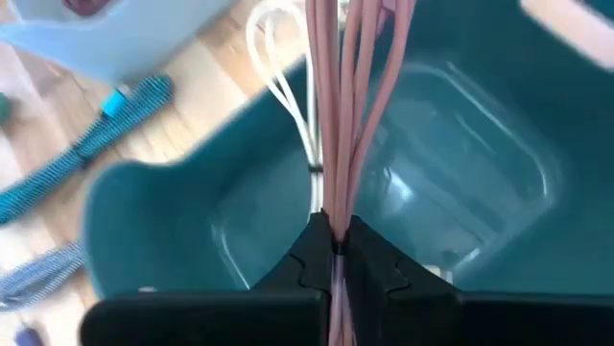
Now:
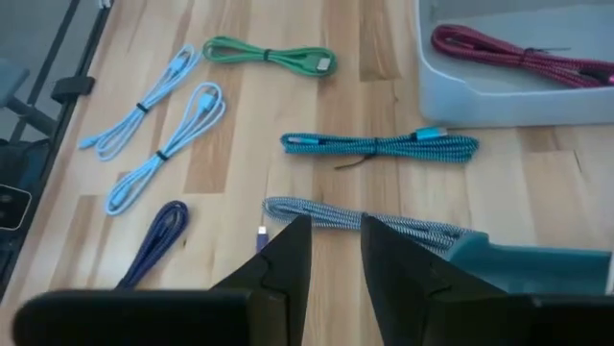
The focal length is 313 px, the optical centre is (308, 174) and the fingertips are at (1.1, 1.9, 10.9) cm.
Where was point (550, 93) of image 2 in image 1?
out of view
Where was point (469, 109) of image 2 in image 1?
[113, 45]
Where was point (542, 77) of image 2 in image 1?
out of view
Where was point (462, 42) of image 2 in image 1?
out of view
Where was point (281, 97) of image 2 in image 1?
out of view
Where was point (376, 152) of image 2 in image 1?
[85, 156]
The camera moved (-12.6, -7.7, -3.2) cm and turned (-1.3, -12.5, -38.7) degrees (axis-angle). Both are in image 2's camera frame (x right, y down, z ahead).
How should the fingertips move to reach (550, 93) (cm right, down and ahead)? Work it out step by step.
Match in image 1: out of view, so can't triangulate
Estimated depth: about 20.8 cm
Right of the camera: about 16.3 cm
Down from the camera: about -5.4 cm
Offset = (right, down, depth) - fingertips = (16.3, -5.4, 20.8) - (1.1, 1.9, 10.9) = (15.2, -7.3, 9.9) cm
Between the fingers? no
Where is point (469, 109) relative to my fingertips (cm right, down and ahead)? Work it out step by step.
Match in image 1: (113, 45)
Lens distortion: small
Without the rotation = (113, 45) rotated by (1.3, 12.5, 38.7) degrees = (305, -21)
Shift in x = 305 - 469 = -164 px
Pixels from centre = 305 - 308 = -3 px
Depth = (focal length * move right - pixels from centre * move ahead) / shift = (313 * (-12.6) - (-3) * (-3.2)) / (-164) = (-3943.8 - 9.6) / (-164) = -3953.4 / (-164) = 24.1 cm
Right of the camera = (x - centre x) * depth / focal length = (469 - 308) * 24.1 / 313 = 12.4 cm
Down from the camera = (y - centre y) * depth / focal length = (109 - 174) * 24.1 / 313 = -5.0 cm
Offset = (right, down, depth) - fingertips = (12.4, -5.0, 24.1) - (1.1, 1.9, 10.9) = (11.3, -6.9, 13.2) cm
Between the fingers? no
